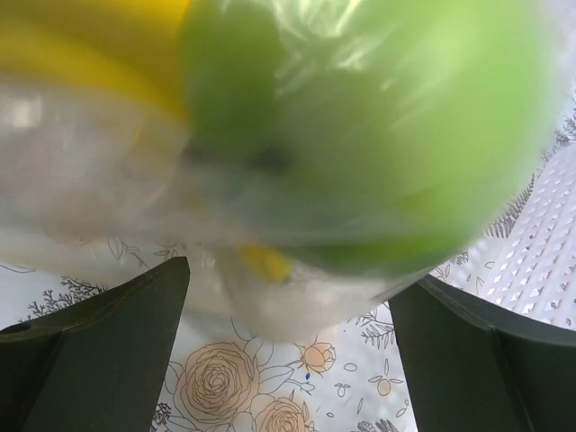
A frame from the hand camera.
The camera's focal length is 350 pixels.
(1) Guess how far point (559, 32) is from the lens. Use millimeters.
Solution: 334
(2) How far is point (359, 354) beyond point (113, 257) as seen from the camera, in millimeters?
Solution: 36
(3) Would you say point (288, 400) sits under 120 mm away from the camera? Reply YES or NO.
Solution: NO.
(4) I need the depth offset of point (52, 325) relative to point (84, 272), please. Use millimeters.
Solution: -87
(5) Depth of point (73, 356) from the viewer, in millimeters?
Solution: 71
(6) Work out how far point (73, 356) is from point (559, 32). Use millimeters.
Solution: 450
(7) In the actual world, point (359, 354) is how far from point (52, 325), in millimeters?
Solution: 168
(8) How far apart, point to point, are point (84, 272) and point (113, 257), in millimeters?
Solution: 14
